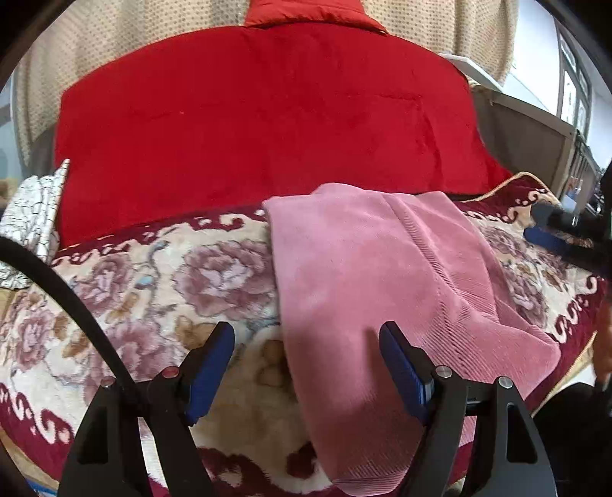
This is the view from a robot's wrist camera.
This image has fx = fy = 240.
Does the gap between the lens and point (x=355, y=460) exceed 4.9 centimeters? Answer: Yes
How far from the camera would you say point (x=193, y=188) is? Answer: Approximately 41 centimeters
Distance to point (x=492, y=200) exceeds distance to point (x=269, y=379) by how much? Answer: Approximately 32 centimeters
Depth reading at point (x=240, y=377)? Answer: Approximately 18 centimeters
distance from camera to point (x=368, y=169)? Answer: Approximately 47 centimeters
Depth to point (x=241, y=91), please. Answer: Approximately 40 centimeters
